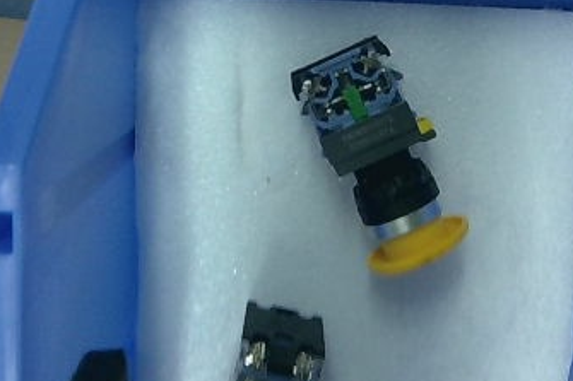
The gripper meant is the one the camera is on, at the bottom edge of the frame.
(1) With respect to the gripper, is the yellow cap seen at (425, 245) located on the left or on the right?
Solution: right
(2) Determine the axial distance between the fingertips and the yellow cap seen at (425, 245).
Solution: 11.0 centimeters
